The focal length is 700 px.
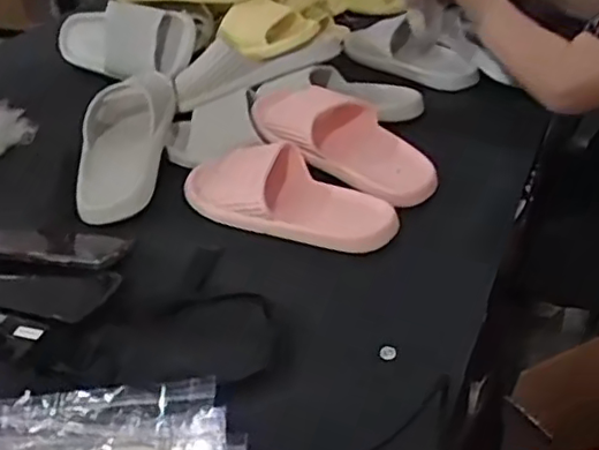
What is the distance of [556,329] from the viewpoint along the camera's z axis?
1.78 meters

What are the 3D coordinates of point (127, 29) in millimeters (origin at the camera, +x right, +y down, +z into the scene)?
(-266, -301, 1074)

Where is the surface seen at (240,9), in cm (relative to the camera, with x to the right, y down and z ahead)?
(-9.1, -33.0, 106.8)

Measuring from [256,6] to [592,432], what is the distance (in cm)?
92.9

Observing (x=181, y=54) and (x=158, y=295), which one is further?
(x=181, y=54)

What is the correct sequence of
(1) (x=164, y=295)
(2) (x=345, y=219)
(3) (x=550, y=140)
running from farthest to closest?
(3) (x=550, y=140), (2) (x=345, y=219), (1) (x=164, y=295)

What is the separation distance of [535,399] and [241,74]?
73.0 cm

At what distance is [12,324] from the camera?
0.62 m

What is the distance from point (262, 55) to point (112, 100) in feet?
0.84

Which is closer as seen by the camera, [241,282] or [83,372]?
[83,372]

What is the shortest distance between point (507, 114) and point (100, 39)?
64.0 centimetres

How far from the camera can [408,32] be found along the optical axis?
1123mm

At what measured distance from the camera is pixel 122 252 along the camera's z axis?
72.0 cm

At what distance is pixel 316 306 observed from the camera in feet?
2.20

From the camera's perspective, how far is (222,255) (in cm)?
71.8

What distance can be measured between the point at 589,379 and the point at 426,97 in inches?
22.61

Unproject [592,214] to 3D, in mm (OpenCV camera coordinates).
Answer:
(434, -16, 1028)

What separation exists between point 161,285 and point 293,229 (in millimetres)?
152

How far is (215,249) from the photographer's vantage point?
72.9 centimetres

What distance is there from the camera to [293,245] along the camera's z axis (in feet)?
2.42

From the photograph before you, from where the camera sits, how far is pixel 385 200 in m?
0.78

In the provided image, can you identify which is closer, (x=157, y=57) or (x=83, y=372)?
(x=83, y=372)

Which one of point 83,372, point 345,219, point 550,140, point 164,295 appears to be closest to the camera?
point 83,372
